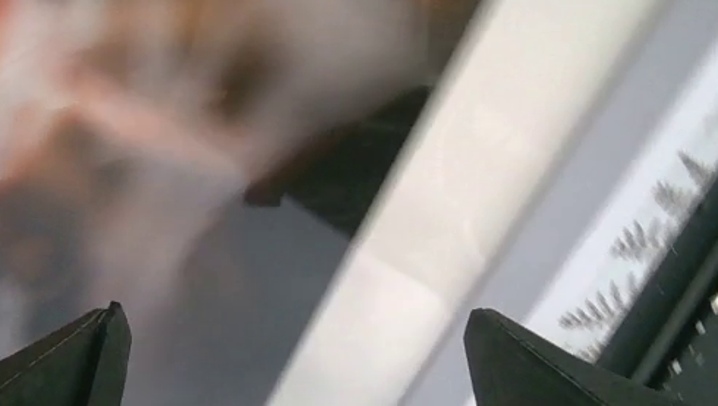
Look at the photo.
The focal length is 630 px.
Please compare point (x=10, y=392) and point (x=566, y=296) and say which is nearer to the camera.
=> point (x=10, y=392)
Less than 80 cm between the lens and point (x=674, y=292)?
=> yes
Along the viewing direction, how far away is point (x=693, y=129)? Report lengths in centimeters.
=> 30.8 cm
